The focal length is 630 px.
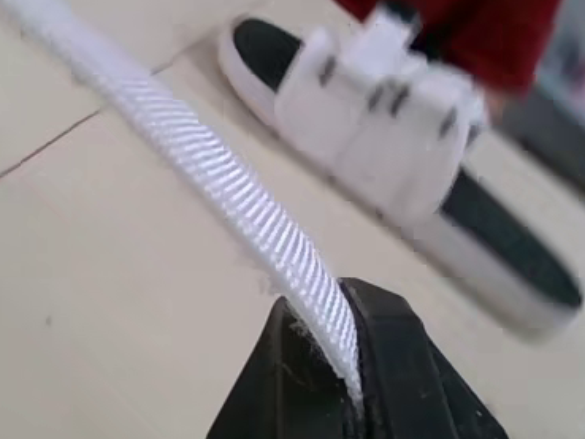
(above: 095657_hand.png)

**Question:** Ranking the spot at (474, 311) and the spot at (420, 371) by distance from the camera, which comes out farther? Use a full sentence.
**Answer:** Ranking the spot at (474, 311) and the spot at (420, 371) by depth, the farther comes out as the spot at (474, 311).

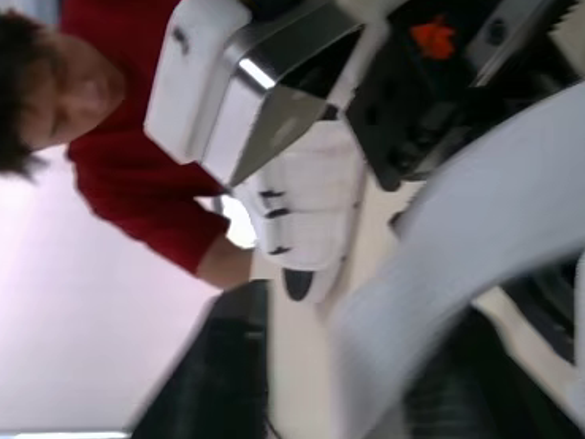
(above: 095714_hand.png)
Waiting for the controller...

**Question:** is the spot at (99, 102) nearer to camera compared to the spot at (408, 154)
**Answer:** No

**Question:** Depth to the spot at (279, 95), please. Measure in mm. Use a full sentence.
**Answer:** The spot at (279, 95) is at a depth of 144mm.

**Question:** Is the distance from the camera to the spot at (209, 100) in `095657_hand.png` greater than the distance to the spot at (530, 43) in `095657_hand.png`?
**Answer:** No

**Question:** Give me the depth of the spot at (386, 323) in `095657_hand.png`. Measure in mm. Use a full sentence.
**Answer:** The z-distance from the camera to the spot at (386, 323) in `095657_hand.png` is 73mm.

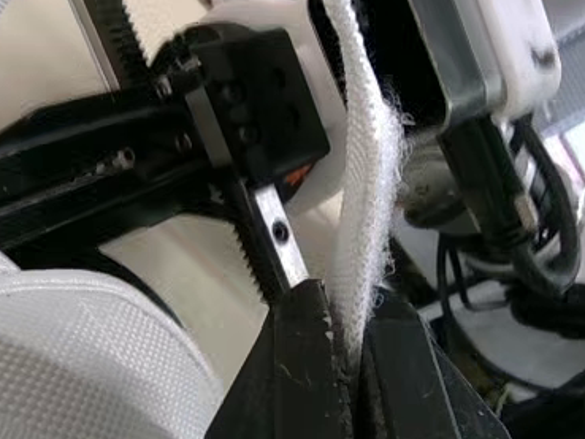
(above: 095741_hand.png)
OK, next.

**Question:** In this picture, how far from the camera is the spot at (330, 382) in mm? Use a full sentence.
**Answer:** Seen from the camera, the spot at (330, 382) lies at a depth of 66mm.

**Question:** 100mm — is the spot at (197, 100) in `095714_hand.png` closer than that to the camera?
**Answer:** No

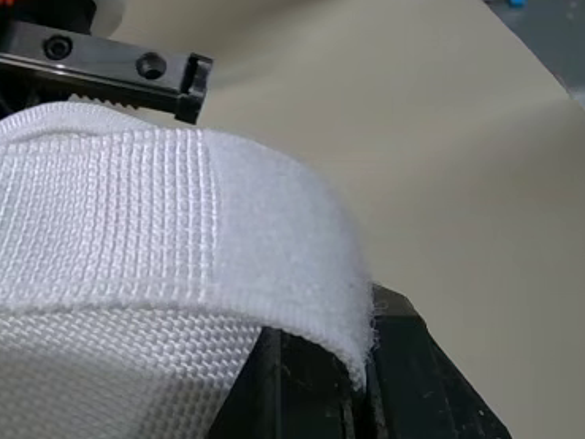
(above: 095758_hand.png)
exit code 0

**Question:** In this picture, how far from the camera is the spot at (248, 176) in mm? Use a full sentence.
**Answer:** The picture puts the spot at (248, 176) at a depth of 66mm.

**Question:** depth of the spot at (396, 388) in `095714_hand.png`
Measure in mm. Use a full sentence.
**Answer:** The distance between the lens and the spot at (396, 388) in `095714_hand.png` is 75mm.

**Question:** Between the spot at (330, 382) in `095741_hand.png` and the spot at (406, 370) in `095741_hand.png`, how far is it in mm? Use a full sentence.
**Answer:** The segment joining the spot at (406, 370) in `095741_hand.png` and the spot at (330, 382) in `095741_hand.png` has a length of 9mm.

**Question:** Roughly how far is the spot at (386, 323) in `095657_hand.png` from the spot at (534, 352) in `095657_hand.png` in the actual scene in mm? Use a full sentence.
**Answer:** The 3D distance between the spot at (386, 323) in `095657_hand.png` and the spot at (534, 352) in `095657_hand.png` comes to 307mm.

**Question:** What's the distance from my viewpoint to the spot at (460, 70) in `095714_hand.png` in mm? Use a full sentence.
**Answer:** The camera's distance to the spot at (460, 70) in `095714_hand.png` comes out to 154mm.

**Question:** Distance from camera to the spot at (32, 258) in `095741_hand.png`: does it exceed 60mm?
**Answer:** Yes

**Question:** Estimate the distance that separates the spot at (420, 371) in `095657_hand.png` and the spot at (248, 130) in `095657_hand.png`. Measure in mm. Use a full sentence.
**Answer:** The Euclidean distance from the spot at (420, 371) in `095657_hand.png` to the spot at (248, 130) in `095657_hand.png` measures 271mm.

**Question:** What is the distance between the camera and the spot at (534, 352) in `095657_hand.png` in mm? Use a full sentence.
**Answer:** Measured from the camera, the spot at (534, 352) in `095657_hand.png` is 347mm away.

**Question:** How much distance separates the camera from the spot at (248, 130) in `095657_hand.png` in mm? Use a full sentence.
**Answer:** The distance from the camera to the spot at (248, 130) in `095657_hand.png` is 329mm.

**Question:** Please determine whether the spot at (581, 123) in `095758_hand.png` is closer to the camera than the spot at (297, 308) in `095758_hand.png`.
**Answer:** No

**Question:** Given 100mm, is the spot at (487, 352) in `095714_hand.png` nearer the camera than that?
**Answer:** Yes

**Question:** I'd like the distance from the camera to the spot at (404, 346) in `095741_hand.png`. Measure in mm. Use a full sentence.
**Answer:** As far as I can tell, the spot at (404, 346) in `095741_hand.png` is 71mm from the camera.

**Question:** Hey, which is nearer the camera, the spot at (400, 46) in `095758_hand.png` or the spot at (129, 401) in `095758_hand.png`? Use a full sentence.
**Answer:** The nearer to the camera, of the spot at (400, 46) in `095758_hand.png` and the spot at (129, 401) in `095758_hand.png`, is the spot at (129, 401) in `095758_hand.png`.

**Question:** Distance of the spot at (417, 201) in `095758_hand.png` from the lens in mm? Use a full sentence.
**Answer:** Relative to the camera, the spot at (417, 201) in `095758_hand.png` sits at a depth of 171mm.

